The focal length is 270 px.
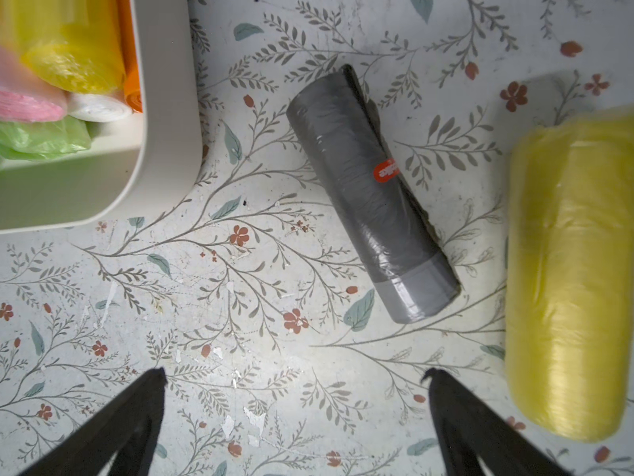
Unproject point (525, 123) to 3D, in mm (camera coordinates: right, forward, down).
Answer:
(137, 186, -71)

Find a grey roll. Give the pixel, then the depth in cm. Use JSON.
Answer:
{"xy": [371, 193], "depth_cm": 16.1}

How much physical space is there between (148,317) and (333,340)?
0.516ft

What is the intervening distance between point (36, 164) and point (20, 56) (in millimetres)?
130

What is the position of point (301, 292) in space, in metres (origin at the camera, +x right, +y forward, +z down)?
(-0.013, 0.207, 0.039)

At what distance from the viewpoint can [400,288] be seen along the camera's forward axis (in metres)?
0.16

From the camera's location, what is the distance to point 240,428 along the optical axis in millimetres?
219

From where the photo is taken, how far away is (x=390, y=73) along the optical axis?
7.52 inches

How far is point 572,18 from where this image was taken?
180 millimetres

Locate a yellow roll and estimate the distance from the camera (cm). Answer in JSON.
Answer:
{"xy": [573, 267], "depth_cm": 15.0}

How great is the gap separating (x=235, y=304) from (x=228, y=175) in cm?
9.6

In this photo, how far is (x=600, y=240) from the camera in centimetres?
14.5

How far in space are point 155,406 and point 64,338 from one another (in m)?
0.23

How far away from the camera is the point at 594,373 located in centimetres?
15.1

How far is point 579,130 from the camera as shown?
14.1cm

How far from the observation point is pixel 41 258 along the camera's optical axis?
0.23 metres

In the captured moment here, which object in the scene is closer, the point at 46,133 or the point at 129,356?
the point at 46,133

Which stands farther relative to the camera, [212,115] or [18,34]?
[212,115]
